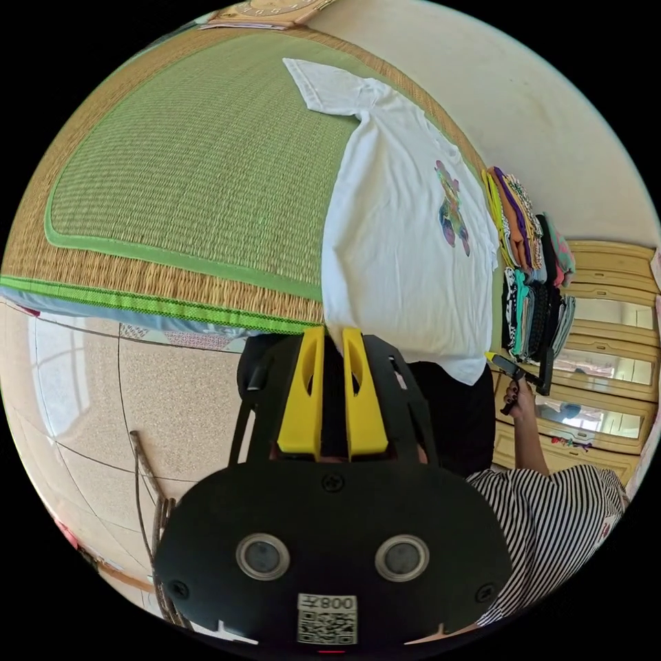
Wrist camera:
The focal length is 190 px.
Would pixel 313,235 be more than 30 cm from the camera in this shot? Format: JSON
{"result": false}
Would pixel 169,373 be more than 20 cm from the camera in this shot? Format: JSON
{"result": true}
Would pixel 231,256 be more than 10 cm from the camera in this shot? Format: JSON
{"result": true}
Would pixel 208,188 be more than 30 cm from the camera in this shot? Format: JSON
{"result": false}
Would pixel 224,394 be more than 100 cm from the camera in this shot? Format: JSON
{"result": false}
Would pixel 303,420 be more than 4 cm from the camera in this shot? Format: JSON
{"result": true}
